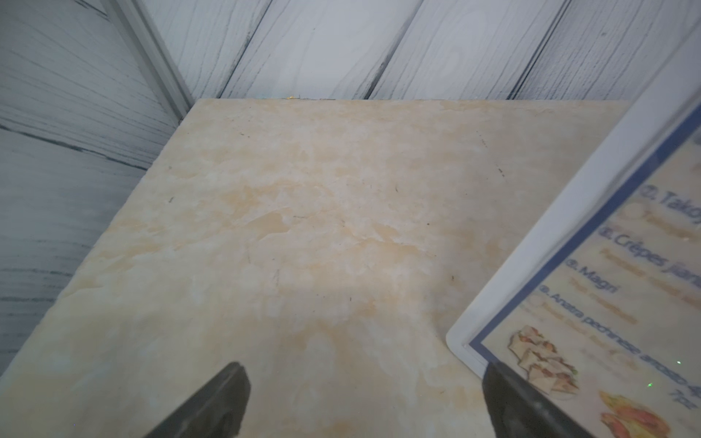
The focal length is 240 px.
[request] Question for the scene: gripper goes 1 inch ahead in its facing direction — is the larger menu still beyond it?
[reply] no
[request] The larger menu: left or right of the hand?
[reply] right
